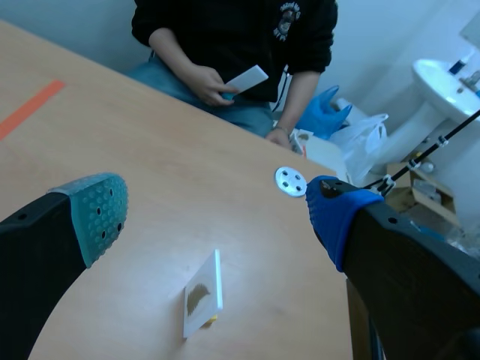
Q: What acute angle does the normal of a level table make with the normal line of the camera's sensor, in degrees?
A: 44
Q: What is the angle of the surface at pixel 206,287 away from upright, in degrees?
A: 5
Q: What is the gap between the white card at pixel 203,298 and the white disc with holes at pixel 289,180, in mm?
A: 268
